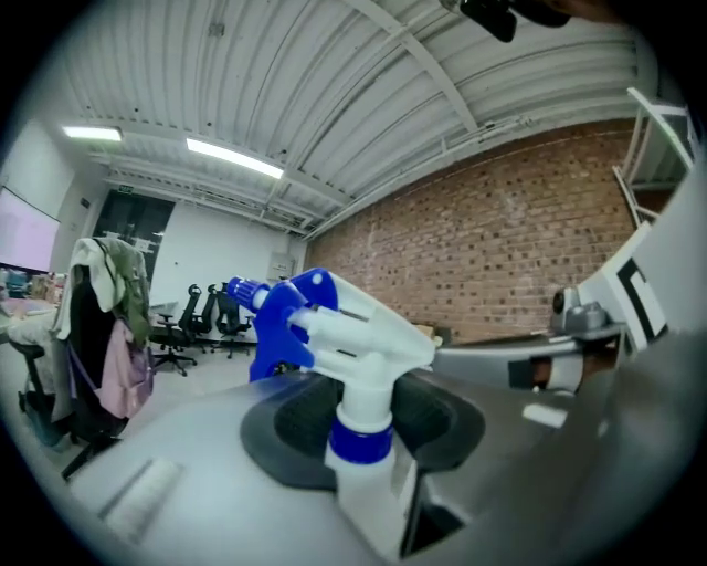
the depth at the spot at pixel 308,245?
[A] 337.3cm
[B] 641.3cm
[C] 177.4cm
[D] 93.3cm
A
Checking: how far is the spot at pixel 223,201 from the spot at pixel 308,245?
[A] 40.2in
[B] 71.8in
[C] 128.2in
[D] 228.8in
B
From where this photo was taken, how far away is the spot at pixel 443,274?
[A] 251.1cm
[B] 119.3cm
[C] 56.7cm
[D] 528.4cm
B
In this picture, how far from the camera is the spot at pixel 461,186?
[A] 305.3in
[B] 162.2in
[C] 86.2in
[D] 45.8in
D
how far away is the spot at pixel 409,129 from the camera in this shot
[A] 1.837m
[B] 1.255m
B
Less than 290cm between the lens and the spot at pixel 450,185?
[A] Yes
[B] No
A
